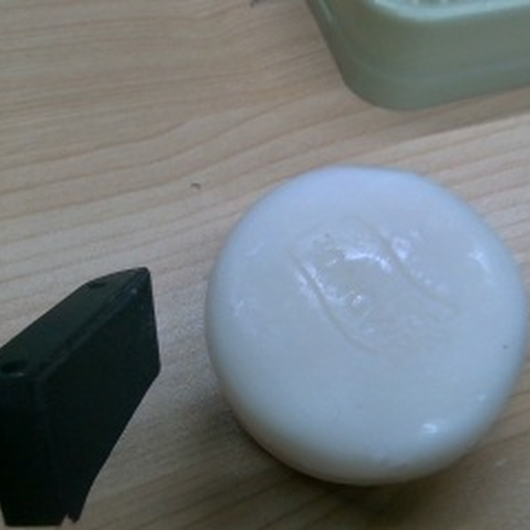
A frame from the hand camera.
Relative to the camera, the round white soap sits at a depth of 3.5 in.
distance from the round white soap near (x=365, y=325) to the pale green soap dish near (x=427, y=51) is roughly 3.8 in
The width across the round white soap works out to 2.4 in.
